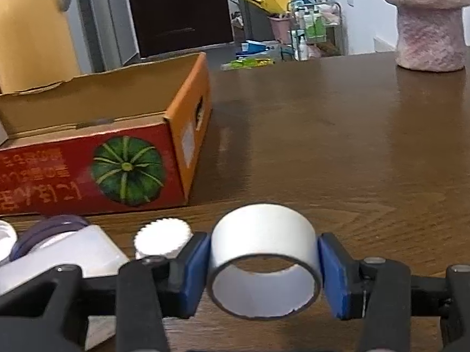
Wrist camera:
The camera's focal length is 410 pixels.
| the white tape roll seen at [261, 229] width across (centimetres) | 3.4 |
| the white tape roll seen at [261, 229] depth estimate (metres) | 0.130 |
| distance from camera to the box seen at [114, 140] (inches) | 10.8 |
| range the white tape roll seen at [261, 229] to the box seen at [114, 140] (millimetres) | 183 |
